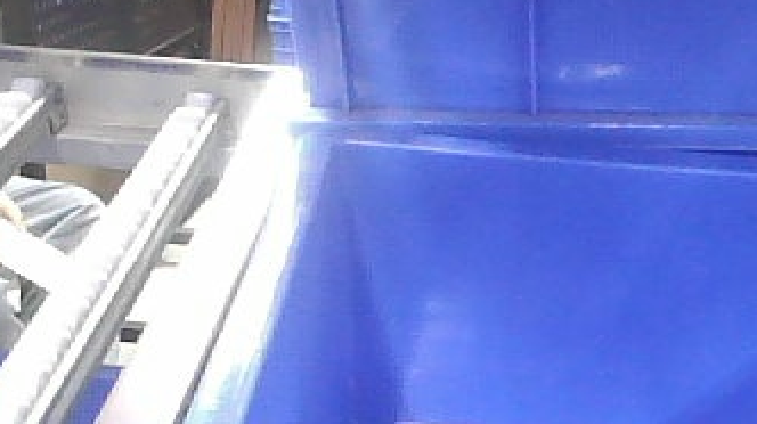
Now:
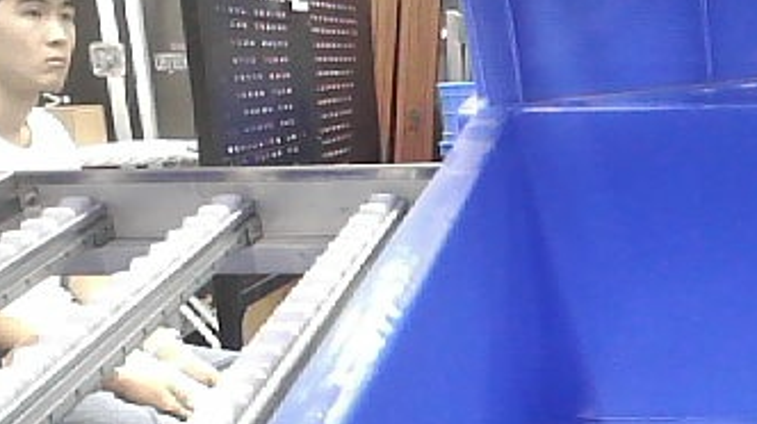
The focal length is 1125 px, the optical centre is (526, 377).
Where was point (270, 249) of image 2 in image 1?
[76, 140]
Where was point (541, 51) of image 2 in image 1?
[371, 65]
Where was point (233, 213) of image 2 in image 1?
[36, 101]
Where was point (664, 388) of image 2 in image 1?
[472, 401]
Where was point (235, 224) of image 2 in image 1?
[38, 115]
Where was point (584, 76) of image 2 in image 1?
[413, 94]
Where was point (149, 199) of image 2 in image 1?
out of view
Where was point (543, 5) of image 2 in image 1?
[375, 22]
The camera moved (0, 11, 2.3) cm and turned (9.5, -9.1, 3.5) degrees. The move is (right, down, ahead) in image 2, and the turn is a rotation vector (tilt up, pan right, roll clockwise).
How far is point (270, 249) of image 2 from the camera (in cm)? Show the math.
Match in image 1: (76, 140)
Lens distortion: small
With the camera's turn undone = (76, 140) rotated by (-9.5, 9.1, -3.5) degrees = (272, 358)
Disparity in y = 358 − 249 = 109 px
Pixels from centre = 358 − 377 = -19 px
Depth = (focal length × move down − pixels from centre × move ahead) / disparity = (1125 × 11 − (-19) × 2.3) / 109 = (12375 − (-43.7)) / 109 = 12418.7 / 109 = 113.9 cm
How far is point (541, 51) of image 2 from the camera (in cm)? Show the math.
Match in image 1: (371, 65)
Lens distortion: small
With the camera's turn undone = (371, 65) rotated by (-9.5, 9.1, -3.5) degrees = (541, 265)
Disparity in y = 265 − 51 = 214 px
Pixels from centre = 265 − 377 = -112 px
Depth = (focal length × move down − pixels from centre × move ahead) / disparity = (1125 × 11 − (-112) × 2.3) / 214 = (12375 − (-257.6)) / 214 = 12632.6 / 214 = 59.0 cm
